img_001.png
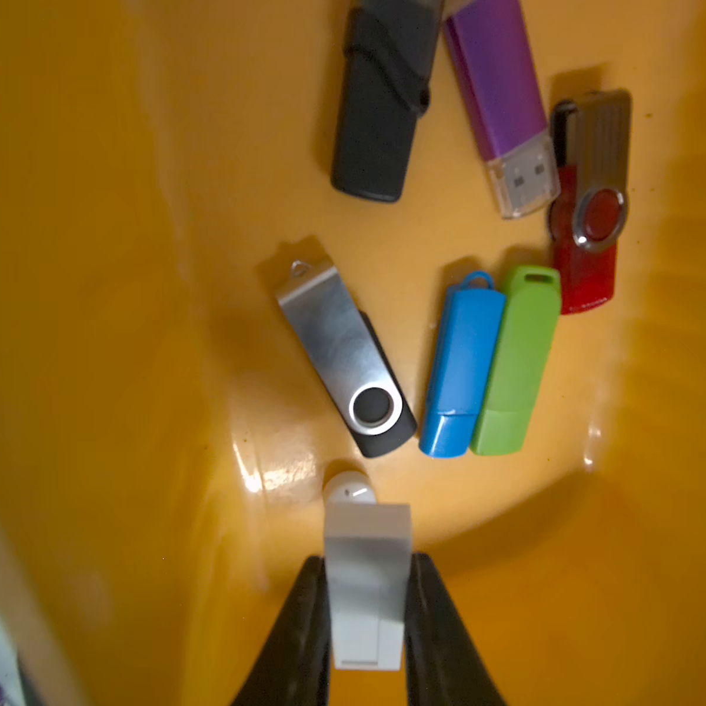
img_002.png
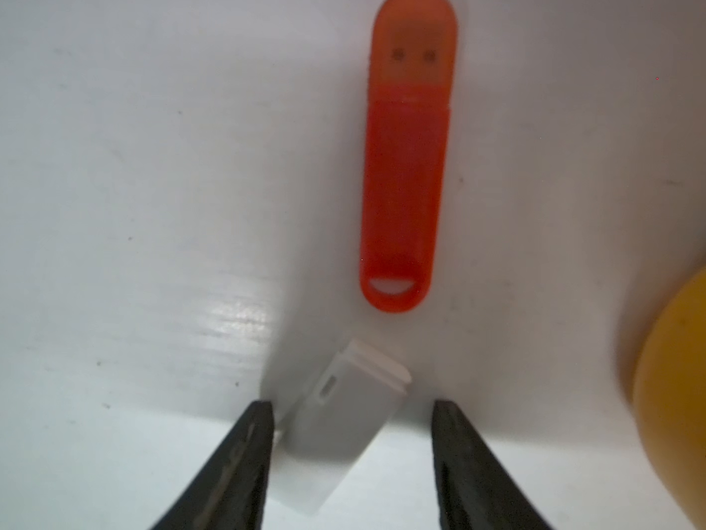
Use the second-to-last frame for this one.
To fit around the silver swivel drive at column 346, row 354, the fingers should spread 19 mm.
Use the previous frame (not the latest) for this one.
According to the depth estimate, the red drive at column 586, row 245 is 112 mm from the camera.
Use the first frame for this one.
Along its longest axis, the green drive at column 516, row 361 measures 59 mm.
